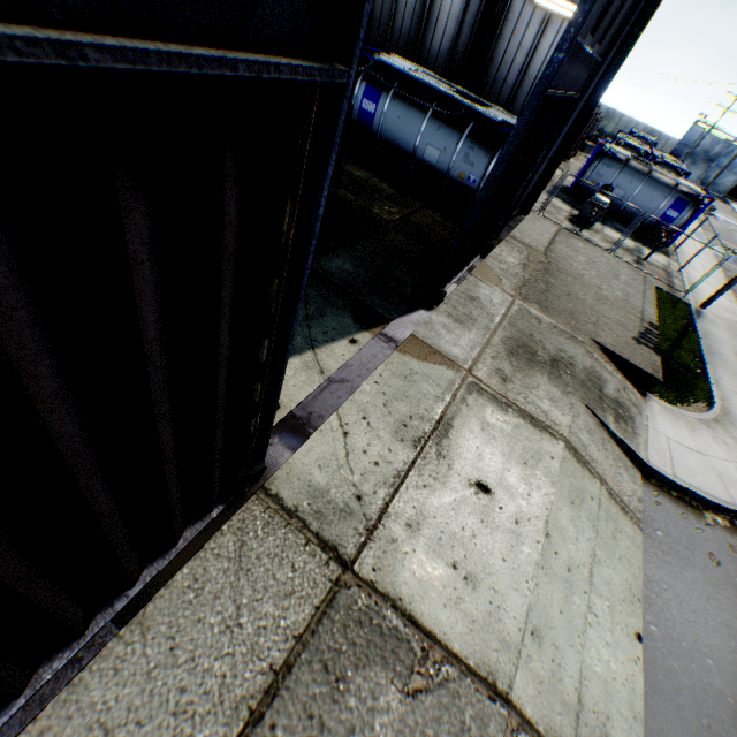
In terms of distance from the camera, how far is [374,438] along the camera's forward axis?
5.84 metres

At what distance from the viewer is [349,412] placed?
6.01 m

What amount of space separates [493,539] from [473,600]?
93 centimetres

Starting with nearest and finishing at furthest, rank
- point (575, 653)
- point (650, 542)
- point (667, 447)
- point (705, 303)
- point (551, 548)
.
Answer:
1. point (575, 653)
2. point (551, 548)
3. point (650, 542)
4. point (667, 447)
5. point (705, 303)

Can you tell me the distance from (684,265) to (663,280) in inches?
107

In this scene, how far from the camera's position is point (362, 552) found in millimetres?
4633

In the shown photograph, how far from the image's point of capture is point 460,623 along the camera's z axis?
14.6 ft

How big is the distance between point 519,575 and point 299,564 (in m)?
3.04

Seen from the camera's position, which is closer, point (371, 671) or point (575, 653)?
point (371, 671)

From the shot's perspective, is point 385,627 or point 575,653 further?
point 575,653

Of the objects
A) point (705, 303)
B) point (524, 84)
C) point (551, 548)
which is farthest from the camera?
point (705, 303)

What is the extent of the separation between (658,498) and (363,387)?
6.99m

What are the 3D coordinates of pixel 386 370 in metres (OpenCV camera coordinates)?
(0.34, 0.03, 6.95)

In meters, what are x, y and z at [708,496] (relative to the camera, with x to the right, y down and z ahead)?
(7.58, 2.86, 8.21)

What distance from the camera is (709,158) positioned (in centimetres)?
5259

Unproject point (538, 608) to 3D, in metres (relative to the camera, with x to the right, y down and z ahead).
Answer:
(2.26, 3.19, 4.90)

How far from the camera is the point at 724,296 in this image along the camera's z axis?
1930 cm

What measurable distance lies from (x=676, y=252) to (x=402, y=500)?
1042 inches

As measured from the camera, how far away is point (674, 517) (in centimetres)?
774

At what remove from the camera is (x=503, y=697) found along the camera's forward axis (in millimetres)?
4082

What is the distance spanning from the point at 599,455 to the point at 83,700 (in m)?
8.59

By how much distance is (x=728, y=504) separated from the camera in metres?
8.24

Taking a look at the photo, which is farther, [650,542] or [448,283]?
[448,283]
